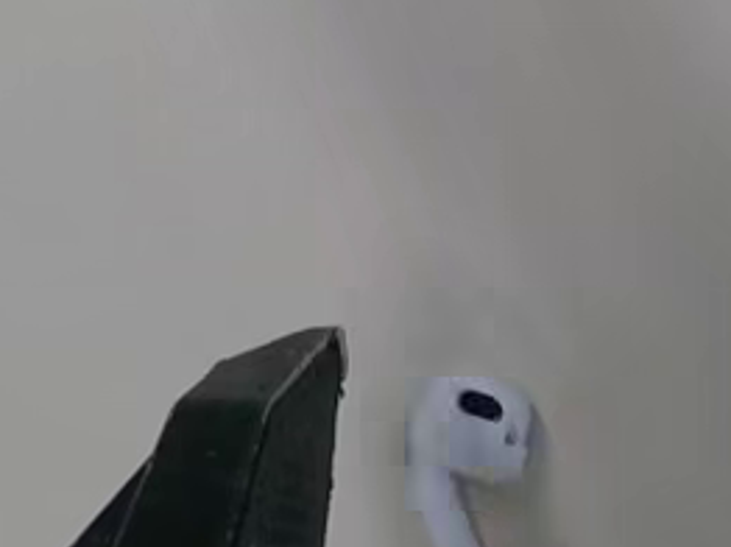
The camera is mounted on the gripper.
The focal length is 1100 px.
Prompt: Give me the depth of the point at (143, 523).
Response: approx. 7.2 centimeters

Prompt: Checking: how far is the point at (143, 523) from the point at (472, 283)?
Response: approx. 8.9 centimeters

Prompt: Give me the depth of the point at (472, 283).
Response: approx. 15.5 centimeters

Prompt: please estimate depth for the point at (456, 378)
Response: approx. 15.2 centimeters

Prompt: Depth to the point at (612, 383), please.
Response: approx. 15.0 centimeters

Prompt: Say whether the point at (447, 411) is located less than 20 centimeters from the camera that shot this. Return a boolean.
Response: true

